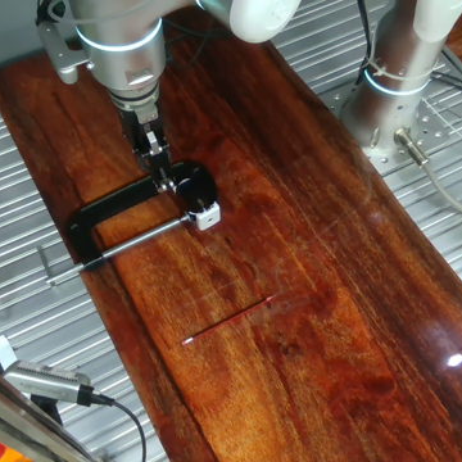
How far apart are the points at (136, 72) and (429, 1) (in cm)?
45.9
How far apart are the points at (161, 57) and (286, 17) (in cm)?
17.2
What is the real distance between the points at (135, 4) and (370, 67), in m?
0.56
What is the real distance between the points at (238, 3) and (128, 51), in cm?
15.2
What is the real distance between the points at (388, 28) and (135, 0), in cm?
51.0
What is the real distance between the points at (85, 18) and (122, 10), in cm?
4.5
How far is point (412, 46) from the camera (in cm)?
97.7
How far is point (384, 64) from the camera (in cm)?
103.4
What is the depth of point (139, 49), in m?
0.69
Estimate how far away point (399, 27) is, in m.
0.96
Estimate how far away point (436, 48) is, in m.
1.00
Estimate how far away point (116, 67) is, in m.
0.70
